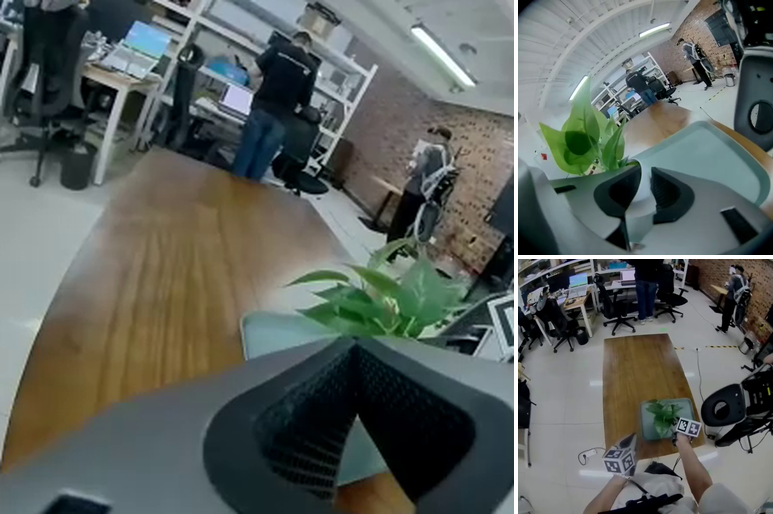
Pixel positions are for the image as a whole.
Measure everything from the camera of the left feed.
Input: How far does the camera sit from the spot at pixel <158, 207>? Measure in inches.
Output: 22.0 in
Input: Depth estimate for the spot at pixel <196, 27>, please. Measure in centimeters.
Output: 218.6 cm
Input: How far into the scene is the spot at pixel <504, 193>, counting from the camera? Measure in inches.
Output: 65.5 in
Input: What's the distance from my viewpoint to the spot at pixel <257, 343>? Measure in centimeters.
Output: 37.7 cm
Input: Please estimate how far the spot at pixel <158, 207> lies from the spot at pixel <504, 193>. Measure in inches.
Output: 105.0 in
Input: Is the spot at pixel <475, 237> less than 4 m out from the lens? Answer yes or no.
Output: yes
